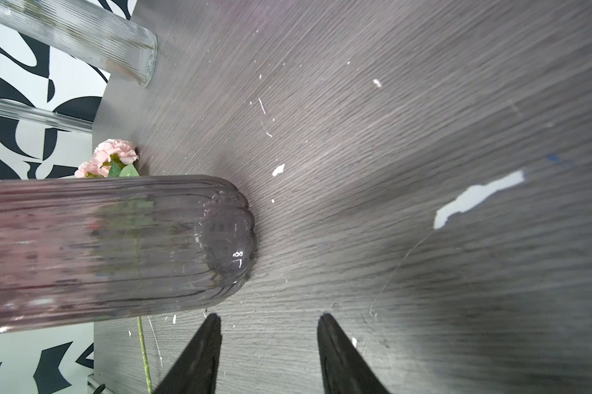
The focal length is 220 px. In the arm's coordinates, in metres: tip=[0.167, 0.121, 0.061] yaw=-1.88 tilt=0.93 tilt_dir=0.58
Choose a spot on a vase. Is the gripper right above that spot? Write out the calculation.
Vase: at (103, 247)
Where the gripper would land: (335, 291)
Offset right in the picture: about -0.093 m
Offset up in the picture: about 0.025 m
Picture right, in the arm's axes = (cos(yaw), sin(yaw)) = (cos(-1.88), sin(-1.88)) = (-0.304, -0.953)
Picture up, in the arm's axes = (-sin(yaw), cos(yaw)) = (0.953, -0.304)
Move = offset right * picture right + offset up * picture up = -0.093 * (-0.304, -0.953) + 0.025 * (0.953, -0.304) = (0.052, 0.081) m
New position = tip + move = (0.167, 0.121) + (0.052, 0.081) = (0.219, 0.202) m
Length of the move = sqrt(0.052^2 + 0.081^2) = 0.096 m
Lined up (within 0.02 m)? 0.096 >= 0.02, so no
